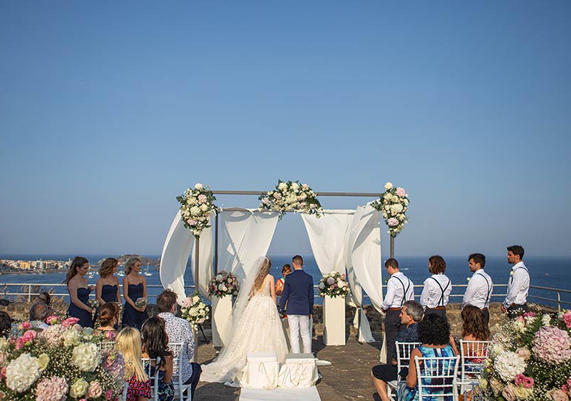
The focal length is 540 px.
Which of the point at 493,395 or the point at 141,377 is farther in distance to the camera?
the point at 141,377

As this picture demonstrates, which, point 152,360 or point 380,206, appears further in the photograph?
point 380,206

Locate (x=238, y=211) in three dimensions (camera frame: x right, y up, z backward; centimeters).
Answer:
(-97, -24, -1103)

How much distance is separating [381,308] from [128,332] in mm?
7226

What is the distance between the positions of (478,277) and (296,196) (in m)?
4.28

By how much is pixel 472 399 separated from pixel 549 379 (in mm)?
1698

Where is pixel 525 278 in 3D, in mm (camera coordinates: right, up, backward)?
(3285, -1078, -7444)

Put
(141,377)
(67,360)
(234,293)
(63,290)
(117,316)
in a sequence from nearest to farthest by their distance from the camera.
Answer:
(67,360), (141,377), (117,316), (234,293), (63,290)

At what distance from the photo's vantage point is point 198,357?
31.5 ft

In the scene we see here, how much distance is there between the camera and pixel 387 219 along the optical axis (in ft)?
34.3

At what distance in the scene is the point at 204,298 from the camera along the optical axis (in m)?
12.3

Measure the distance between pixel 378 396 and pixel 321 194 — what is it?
5003 mm

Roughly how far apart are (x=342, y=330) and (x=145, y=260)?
4.47m

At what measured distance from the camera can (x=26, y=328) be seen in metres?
3.32

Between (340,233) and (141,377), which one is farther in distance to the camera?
(340,233)

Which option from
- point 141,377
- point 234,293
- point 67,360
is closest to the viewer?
point 67,360

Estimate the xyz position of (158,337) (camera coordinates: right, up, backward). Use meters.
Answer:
(-1.18, -1.28, -5.00)

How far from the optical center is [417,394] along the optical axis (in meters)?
4.98

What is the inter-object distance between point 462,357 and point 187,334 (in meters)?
2.93

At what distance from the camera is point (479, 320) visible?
5.55 m

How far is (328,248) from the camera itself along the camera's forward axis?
1135 cm

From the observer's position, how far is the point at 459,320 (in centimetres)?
1357

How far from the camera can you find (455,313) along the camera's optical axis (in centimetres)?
1393
